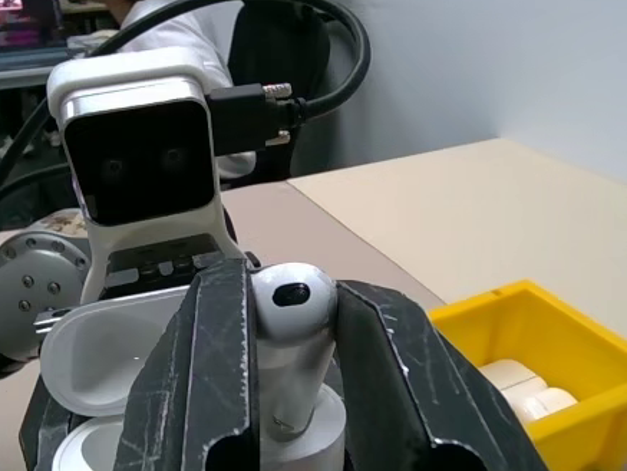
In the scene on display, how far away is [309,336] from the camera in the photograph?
0.314ft

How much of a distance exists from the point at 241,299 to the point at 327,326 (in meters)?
0.023

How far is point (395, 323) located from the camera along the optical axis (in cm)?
7.7

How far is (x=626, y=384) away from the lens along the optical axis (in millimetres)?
321

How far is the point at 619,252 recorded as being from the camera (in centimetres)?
62.1

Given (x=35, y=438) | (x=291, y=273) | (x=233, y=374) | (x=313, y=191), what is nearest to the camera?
(x=233, y=374)

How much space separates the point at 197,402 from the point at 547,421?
27.8 cm

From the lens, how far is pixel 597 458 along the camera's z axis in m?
0.336

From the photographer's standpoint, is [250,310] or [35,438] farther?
[35,438]

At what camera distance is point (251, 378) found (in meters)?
0.064

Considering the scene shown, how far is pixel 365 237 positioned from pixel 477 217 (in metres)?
0.147

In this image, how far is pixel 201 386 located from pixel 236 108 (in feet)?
0.402

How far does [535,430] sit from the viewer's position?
0.289m

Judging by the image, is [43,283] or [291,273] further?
[43,283]

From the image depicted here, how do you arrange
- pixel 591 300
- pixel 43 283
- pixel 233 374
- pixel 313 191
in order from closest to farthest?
pixel 233 374 → pixel 43 283 → pixel 591 300 → pixel 313 191

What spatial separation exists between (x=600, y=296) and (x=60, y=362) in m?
0.517

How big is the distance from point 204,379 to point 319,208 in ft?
2.131

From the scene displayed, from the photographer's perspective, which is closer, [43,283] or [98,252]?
[98,252]

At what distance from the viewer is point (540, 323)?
396 mm

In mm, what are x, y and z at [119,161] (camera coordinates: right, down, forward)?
(-54, -21, 155)

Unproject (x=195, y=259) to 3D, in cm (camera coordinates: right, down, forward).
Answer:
(-3.9, 0.8, 18.6)

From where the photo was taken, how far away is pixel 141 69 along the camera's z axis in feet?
0.499

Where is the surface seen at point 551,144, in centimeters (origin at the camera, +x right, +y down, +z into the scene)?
(32.7, -12.6, 82.6)
